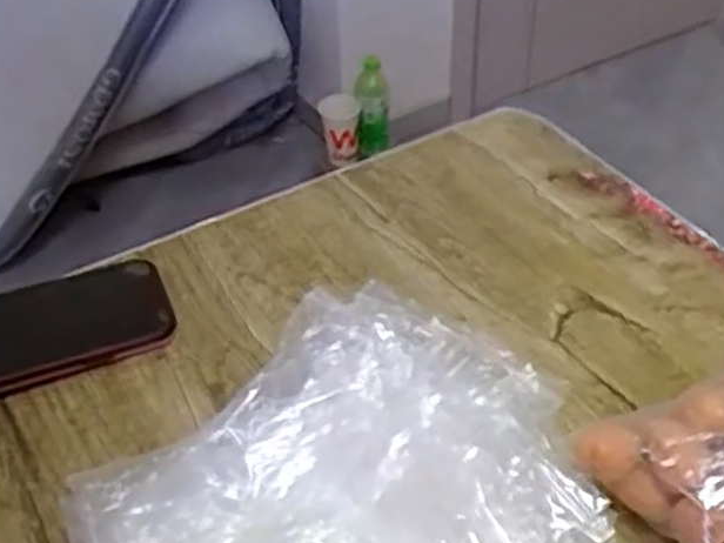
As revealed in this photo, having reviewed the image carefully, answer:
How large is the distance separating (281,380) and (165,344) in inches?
3.68

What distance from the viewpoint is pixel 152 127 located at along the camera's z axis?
1.66m

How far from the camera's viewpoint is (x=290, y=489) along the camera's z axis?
1.664 ft

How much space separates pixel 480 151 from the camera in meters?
0.74

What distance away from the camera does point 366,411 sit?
0.54 m

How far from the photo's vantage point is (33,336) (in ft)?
1.95

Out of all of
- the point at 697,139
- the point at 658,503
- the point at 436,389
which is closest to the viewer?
the point at 658,503

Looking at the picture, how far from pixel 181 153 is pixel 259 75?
0.28 metres

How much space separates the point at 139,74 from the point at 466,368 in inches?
45.26

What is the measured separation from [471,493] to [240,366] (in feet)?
0.59

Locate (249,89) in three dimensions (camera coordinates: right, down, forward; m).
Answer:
(-0.203, -0.328, 1.624)

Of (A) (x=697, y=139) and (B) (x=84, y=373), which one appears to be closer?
(B) (x=84, y=373)

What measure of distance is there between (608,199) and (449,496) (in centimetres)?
31.8

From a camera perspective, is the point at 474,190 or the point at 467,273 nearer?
the point at 467,273

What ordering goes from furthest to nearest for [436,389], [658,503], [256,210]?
[256,210], [436,389], [658,503]

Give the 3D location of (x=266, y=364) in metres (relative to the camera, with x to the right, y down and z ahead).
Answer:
(-0.060, 0.059, 0.567)

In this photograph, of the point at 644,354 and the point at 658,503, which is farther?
the point at 644,354

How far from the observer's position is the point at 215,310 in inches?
24.47

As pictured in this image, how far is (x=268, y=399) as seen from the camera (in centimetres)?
54.6

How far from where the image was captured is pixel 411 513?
0.49m

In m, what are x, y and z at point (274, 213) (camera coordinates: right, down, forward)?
(-0.067, -0.045, 0.690)

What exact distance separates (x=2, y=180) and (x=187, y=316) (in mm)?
1220

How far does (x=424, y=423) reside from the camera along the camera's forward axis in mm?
520
